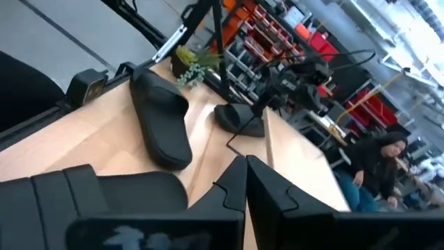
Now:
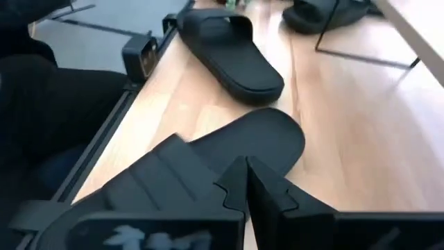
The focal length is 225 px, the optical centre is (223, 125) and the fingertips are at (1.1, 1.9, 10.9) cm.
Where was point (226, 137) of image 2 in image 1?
[129, 185]
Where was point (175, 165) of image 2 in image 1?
[79, 190]
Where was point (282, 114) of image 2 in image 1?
[179, 184]
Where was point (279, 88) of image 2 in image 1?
[186, 162]
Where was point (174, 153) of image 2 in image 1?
[81, 181]
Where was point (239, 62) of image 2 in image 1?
[166, 129]
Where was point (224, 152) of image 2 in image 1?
[121, 195]
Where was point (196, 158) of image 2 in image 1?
[99, 193]
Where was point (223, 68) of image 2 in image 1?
[152, 127]
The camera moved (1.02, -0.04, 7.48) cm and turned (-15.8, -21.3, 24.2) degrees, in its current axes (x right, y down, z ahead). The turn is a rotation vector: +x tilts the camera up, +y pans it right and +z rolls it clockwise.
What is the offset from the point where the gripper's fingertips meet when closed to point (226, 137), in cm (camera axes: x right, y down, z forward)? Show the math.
Match in image 1: (129, 185)
Lens distortion: small
Without the rotation = (129, 185) rotated by (15.8, 21.3, -24.2) degrees = (234, 134)
Disparity in x = 234 - 226 = 8 px, too small to triangulate
Depth ≈ 25.2 cm
Right of the camera = (x - centre x) × depth / focal length = (226 - 223) × 25.2 / 225 = 0.3 cm
Down from the camera = (y - centre y) × depth / focal length = (137 - 125) × 25.2 / 225 = 1.3 cm
Offset = (right, down, depth) - fingertips = (0.3, 1.3, 25.2) - (1.1, 1.9, 10.9) = (-0.8, -0.6, 14.3) cm
Between the fingers? no
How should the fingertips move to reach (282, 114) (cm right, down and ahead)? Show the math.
Match in image 1: (179, 184)
Lens distortion: small
Without the rotation = (179, 184) rotated by (15.8, 21.3, -24.2) degrees = (276, 117)
Disparity in x = 276 - 282 = -6 px, too small to triangulate
Depth ≈ 27.6 cm
Right of the camera = (x - centre x) × depth / focal length = (282 - 223) × 27.6 / 225 = 7.2 cm
Down from the camera = (y - centre y) × depth / focal length = (114 - 125) × 27.6 / 225 = -1.3 cm
Offset = (right, down, depth) - fingertips = (7.2, -1.3, 27.6) - (1.1, 1.9, 10.9) = (6.1, -3.2, 16.7) cm
Between the fingers? no
